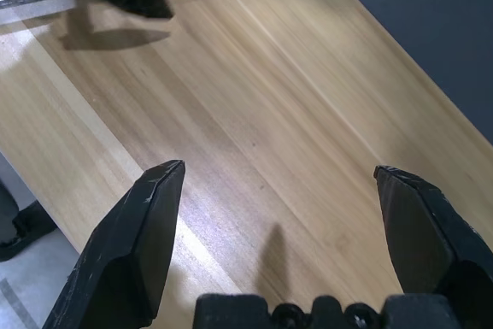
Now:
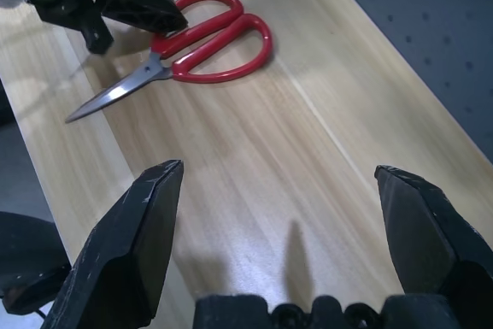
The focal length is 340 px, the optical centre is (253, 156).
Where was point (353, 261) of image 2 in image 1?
[237, 64]
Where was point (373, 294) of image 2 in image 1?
[257, 86]
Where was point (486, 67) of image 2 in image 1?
out of view
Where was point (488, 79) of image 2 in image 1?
out of view
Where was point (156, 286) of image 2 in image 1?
on the gripper
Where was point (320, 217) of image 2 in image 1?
[205, 33]
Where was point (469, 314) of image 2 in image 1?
on the gripper
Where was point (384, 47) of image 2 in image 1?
out of view
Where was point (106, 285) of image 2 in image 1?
on the gripper
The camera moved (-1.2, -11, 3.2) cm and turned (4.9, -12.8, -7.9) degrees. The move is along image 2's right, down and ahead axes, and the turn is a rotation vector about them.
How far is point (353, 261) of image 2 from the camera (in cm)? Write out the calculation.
In image 1: (237, 64)
Lens distortion: small
Without the rotation = (237, 64) rotated by (-4.9, 12.8, 7.9) degrees = (324, 97)
Parallax in y = 97 - 261 = -164 px
Pixels from centre = 97 - 156 = -59 px
Depth = (focal length * move down - pixels from centre * move ahead) / parallax = (340 * (-11) - (-59) * 3.2) / (-164) = (-3740 - (-188.8)) / (-164) = -3551.2 / (-164) = 21.7 cm
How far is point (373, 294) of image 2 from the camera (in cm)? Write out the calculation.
In image 1: (257, 86)
Lens distortion: small
Without the rotation = (257, 86) rotated by (-4.9, 12.8, 7.9) degrees = (342, 121)
Parallax in y = 121 - 294 = -173 px
Pixels from centre = 121 - 156 = -35 px
Depth = (focal length * move down - pixels from centre * move ahead) / parallax = (340 * (-11) - (-35) * 3.2) / (-173) = (-3740 - (-112)) / (-173) = -3628 / (-173) = 21.0 cm
